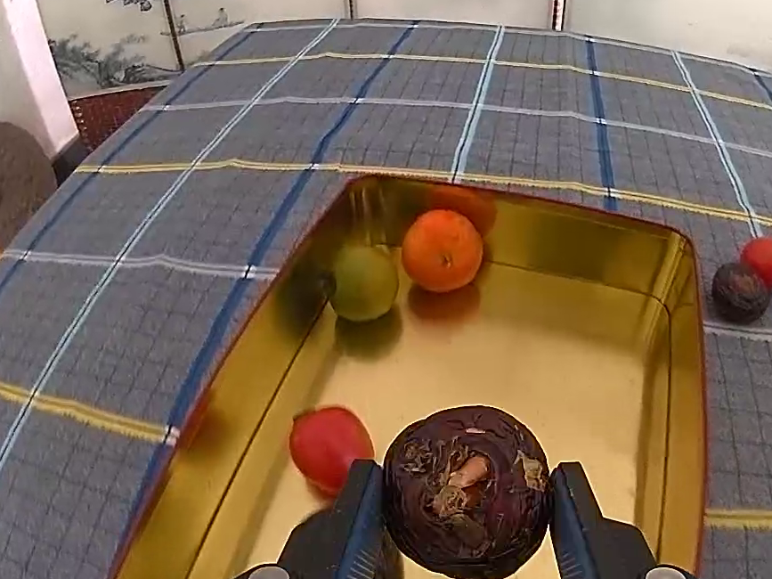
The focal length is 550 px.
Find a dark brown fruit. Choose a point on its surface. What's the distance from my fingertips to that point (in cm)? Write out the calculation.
Where the fingertips would meet: at (463, 476), depth ≈ 13.1 cm
Dark brown fruit: at (468, 476), depth ≈ 10.3 cm
Ahead = object depth − fingertip depth = 10.3 − 13.1 = -2.8 cm
Right of the fingertips ≈ 0.1 cm
Down from the fingertips ≈ -0.7 cm
Distance = √(ahead² + right² + down²) = √((-2.8)² + 0.1² + (-0.7)²) = 2.9 cm
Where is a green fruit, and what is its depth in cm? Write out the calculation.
Pixel: (364, 271)
Edge pixels: (360, 322), (370, 246)
Apparent size = √((370 − 360)² + (322 − 246)²) = 77 px
Physical size ≈ 3.6 cm
Depth = focal length × physical size ÷ apparent size = 550 × 3.6 ÷ 77 = 25.7 cm
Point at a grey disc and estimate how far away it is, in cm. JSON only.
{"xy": [8, 162], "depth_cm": 107.6}
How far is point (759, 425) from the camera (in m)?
0.23
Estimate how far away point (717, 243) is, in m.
0.32
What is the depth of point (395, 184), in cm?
27.0
